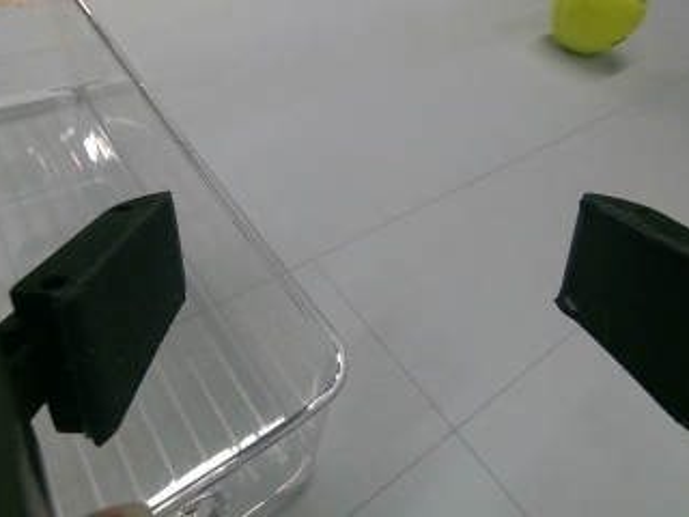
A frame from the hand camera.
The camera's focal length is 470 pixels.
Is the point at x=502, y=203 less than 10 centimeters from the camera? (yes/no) no
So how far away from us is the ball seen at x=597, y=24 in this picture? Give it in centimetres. Depth: 33.8 centimeters.
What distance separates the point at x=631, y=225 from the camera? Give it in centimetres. Approximately 8.2 centimeters.
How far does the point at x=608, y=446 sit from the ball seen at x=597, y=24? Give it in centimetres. That's roughly 30.8 centimeters.
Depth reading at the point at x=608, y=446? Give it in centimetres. Roughly 16.6 centimeters from the viewpoint.
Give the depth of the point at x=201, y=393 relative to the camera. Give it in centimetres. The camera is 15.6 centimeters from the point at x=201, y=393.
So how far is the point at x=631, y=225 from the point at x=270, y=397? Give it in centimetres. The distance is about 12.1 centimeters.
